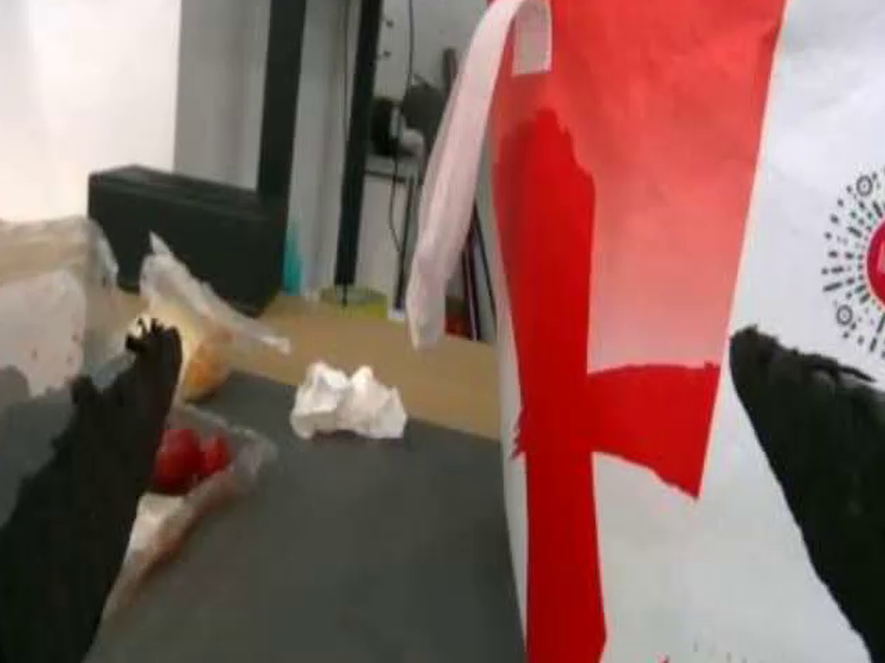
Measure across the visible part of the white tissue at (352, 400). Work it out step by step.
Actual size ~ 8.7 cm
Edges: (295, 400), (400, 400)
Size in the image = 400 - 295 = 105 px
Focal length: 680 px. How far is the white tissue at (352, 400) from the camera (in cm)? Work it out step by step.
Depth = focal length * actual size / size in the image = 680 * 8.7 / 105 = 56.3 cm
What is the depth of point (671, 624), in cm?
22.3
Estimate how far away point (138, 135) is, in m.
0.90
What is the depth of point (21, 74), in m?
0.91
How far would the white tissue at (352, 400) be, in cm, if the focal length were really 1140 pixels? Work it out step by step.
Depth = focal length * actual size / size in the image = 1140 * 8.7 / 105 = 94.5 cm
